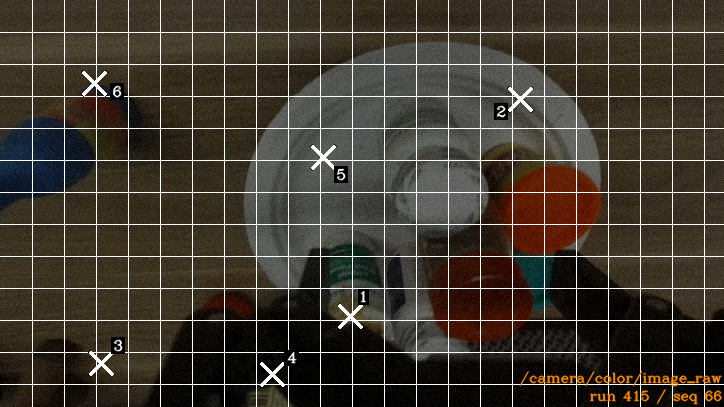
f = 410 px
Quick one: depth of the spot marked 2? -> 22.0 centimetres
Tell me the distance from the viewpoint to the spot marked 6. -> 23.1 centimetres
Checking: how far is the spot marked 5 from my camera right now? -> 25.3 centimetres
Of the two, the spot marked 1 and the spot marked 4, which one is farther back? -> the spot marked 1
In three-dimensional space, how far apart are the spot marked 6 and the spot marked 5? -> 13.2 centimetres
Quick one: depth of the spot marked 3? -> 36.5 centimetres
